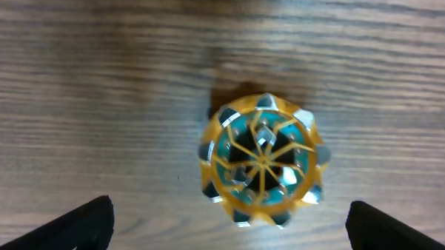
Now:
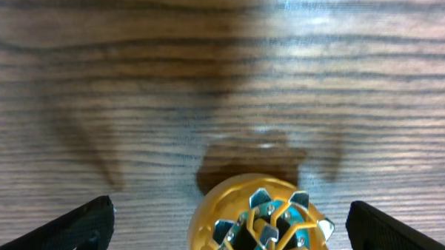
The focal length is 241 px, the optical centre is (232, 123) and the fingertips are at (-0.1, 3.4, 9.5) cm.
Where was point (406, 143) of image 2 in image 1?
[421, 82]
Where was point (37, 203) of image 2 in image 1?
[81, 117]
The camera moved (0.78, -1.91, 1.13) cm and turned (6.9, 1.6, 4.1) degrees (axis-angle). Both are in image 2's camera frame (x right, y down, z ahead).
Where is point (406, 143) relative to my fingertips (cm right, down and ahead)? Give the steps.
In image 1: (421, 82)
Lens distortion: small
With the camera's turn undone = (421, 82) rotated by (-6.9, -1.6, -4.1) degrees = (405, 99)
Disparity in y = 99 − 143 = -44 px
Pixels from centre = 99 − 123 = -24 px
Depth = (focal length × move down − pixels from centre × move ahead) / disparity = (241 × (-1.91) − (-24) × 1.13) / (-44) = (-460.31 − (-27.12)) / (-44) = -433.19 / (-44) = 9.8 cm
Right of the camera = (x − centre x) × depth / focal length = (406 − 232) × 9.8 / 241 = 7.1 cm
Down from the camera = (y − centre y) × depth / focal length = (143 − 123) × 9.8 / 241 = 0.8 cm
Offset = (right, down, depth) − fingertips = (7.1, 0.8, 9.8) − (-0.1, 3.4, 9.5) = (7.2, -2.6, 0.3) cm
Would closing now pinch that exact spot? no
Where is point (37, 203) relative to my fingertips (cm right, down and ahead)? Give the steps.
In image 1: (81, 117)
Lens distortion: small
With the camera's turn undone = (81, 117) rotated by (-6.9, -1.6, -4.1) degrees = (71, 158)
Disparity in y = 158 − 203 = -45 px
Pixels from centre = 158 − 123 = 35 px
Depth = (focal length × move down − pixels from centre × move ahead) / disparity = (241 × (-1.91) − 35 × 1.13) / (-45) = (-460.31 − 39.55) / (-45) = -499.86 / (-45) = 11.1 cm
Right of the camera = (x − centre x) × depth / focal length = (37 − 232) × 11.1 / 241 = -9.0 cm
Down from the camera = (y − centre y) × depth / focal length = (203 − 123) × 11.1 / 241 = 3.7 cm
Offset = (right, down, depth) − fingertips = (-9.0, 3.7, 11.1) − (-0.1, 3.4, 9.5) = (-8.9, 0.3, 1.6) cm
Would closing now pinch that exact spot? no
